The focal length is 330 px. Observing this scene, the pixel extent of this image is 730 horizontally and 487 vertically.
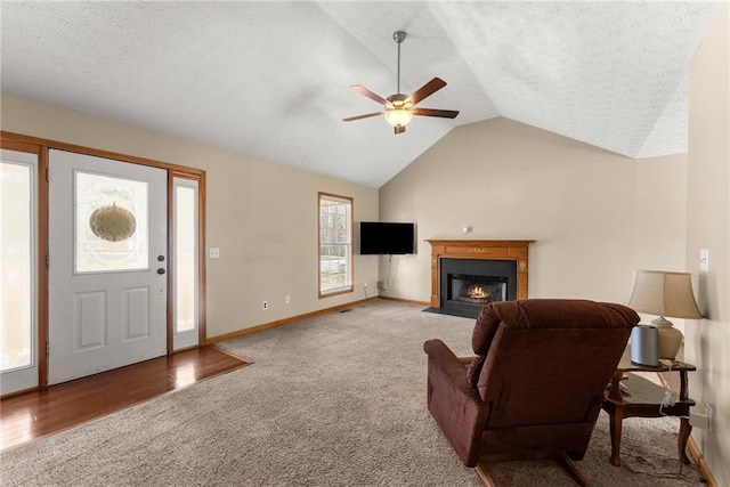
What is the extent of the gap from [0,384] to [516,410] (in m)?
3.94

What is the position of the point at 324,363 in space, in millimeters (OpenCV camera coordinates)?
(-443, 1311, 3605)

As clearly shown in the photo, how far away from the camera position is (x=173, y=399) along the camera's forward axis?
276cm

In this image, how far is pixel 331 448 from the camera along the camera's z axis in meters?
2.13

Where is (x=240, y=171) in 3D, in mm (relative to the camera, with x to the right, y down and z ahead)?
(-1743, -1003, 4598)

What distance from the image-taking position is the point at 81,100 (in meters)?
3.02

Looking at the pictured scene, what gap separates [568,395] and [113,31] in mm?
3906

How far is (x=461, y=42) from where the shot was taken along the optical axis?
10.3 feet

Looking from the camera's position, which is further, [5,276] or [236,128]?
[236,128]

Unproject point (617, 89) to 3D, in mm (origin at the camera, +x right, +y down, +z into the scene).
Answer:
(2290, -1396, 2986)

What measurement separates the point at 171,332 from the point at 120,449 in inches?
75.8

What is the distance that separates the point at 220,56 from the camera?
3.04 meters

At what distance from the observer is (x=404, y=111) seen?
306cm

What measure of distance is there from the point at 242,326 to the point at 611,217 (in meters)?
5.60

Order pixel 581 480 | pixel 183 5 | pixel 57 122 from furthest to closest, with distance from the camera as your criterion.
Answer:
pixel 57 122
pixel 183 5
pixel 581 480

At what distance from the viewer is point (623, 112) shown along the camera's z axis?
3426 mm

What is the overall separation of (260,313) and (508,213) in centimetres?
442

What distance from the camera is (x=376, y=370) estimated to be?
11.2 ft

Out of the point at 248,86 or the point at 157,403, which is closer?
the point at 157,403

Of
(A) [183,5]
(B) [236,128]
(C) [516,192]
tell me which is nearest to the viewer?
(A) [183,5]

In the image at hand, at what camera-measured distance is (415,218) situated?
6.83 m

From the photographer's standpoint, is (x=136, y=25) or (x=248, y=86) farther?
(x=248, y=86)

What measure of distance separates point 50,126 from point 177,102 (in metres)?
1.07
